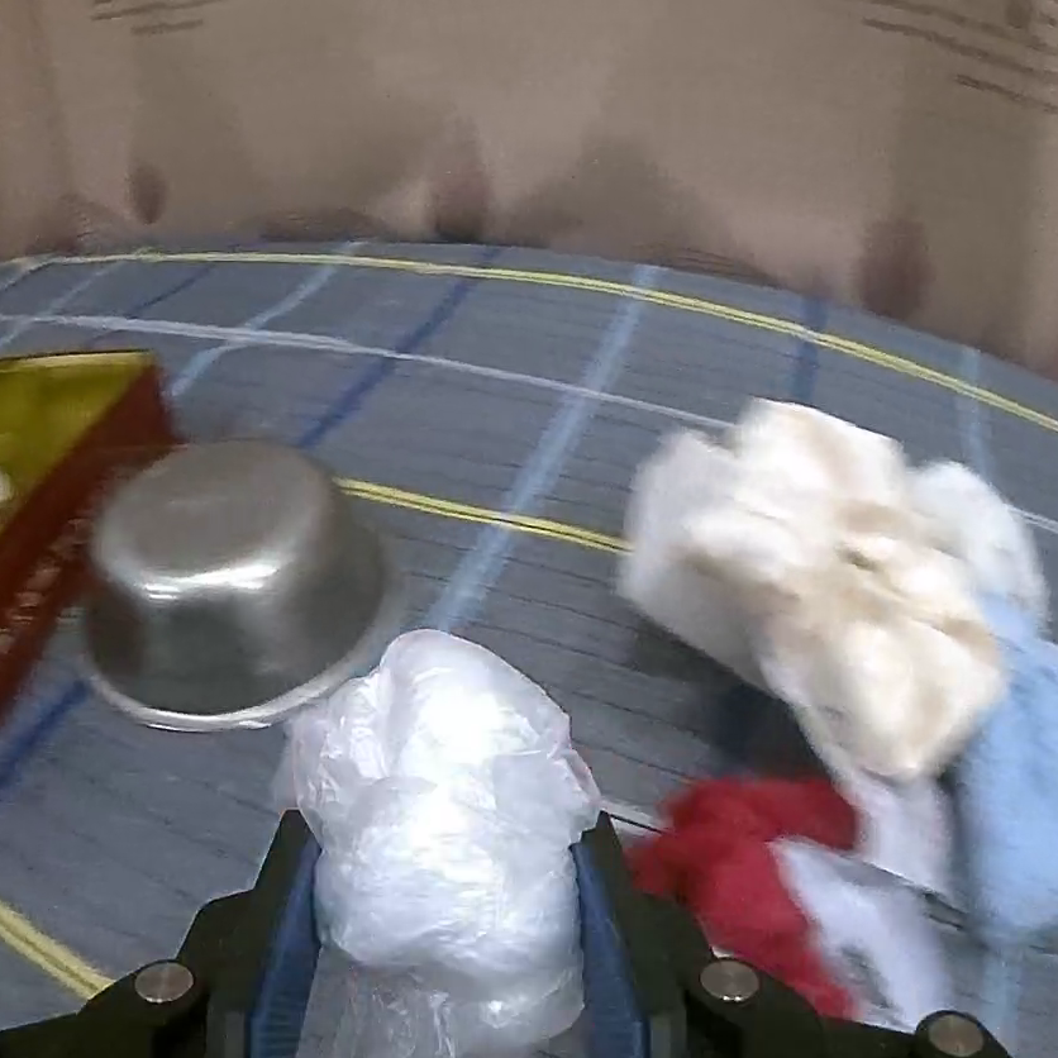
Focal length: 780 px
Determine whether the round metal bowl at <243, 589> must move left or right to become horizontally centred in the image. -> Right
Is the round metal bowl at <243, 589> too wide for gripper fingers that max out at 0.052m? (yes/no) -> Yes
